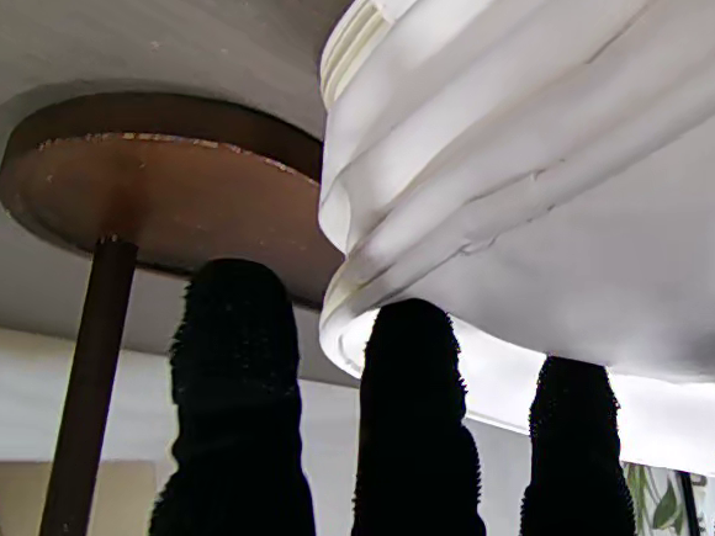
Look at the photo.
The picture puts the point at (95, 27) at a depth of 19.6 centimetres.
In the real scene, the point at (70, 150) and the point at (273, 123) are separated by 6.1 centimetres, point to point.
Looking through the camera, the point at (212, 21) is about 18.8 centimetres away.
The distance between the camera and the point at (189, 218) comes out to 27.5 centimetres.
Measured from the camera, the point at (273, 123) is 23.2 centimetres away.
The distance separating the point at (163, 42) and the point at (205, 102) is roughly 2.9 centimetres.
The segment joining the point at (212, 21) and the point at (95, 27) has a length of 3.1 centimetres.
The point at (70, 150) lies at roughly 23.6 centimetres from the camera.
